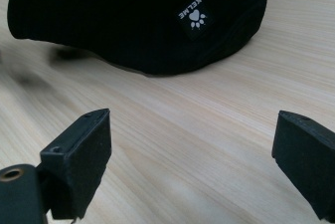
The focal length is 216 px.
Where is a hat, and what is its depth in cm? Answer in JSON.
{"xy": [124, 19], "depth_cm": 19.1}
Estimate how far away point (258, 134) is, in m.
0.156
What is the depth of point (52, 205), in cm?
6.5
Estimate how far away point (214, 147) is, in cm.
15.1
